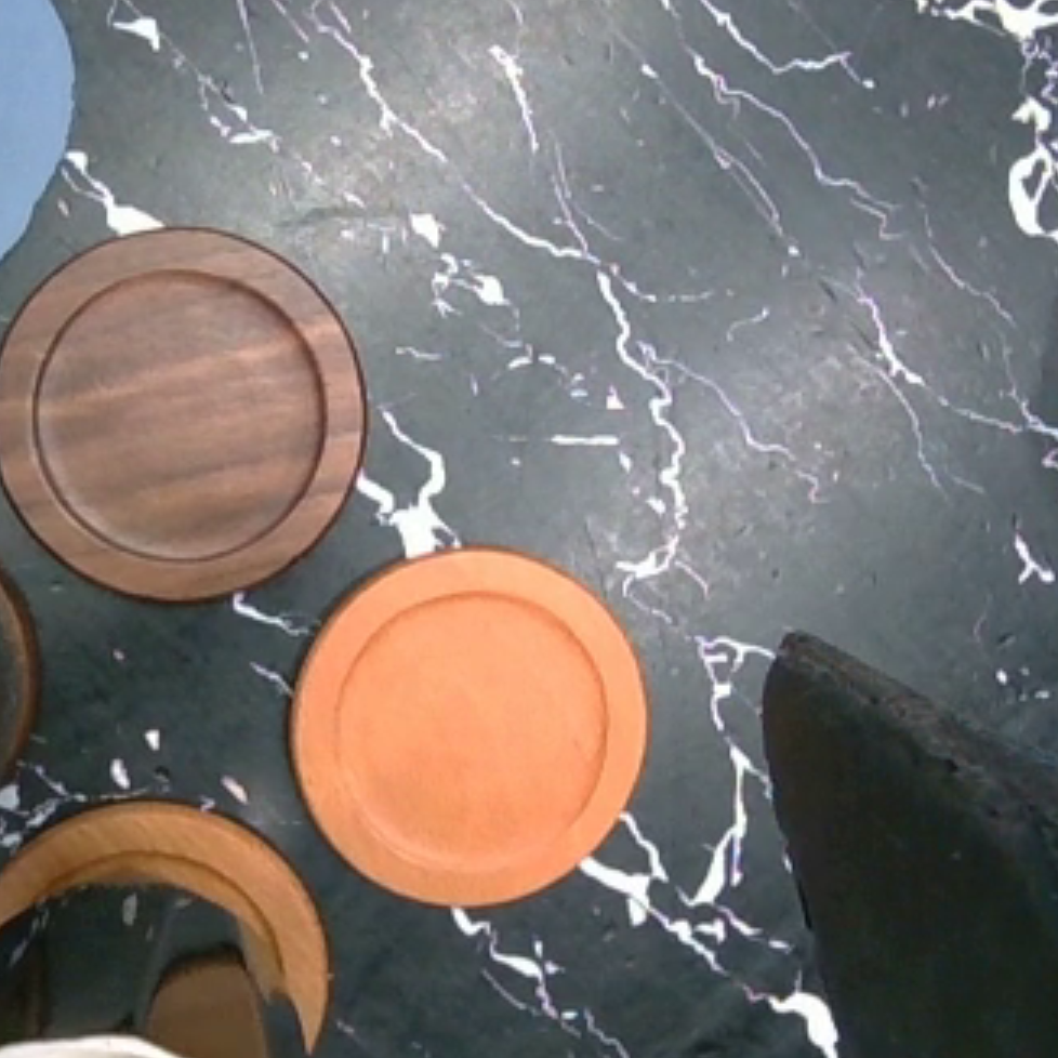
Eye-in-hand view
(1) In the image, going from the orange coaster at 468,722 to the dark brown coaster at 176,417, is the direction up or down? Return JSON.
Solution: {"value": "up"}
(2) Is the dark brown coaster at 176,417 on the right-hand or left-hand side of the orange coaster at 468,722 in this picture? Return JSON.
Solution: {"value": "left"}
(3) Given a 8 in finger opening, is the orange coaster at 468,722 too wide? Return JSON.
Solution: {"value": false}
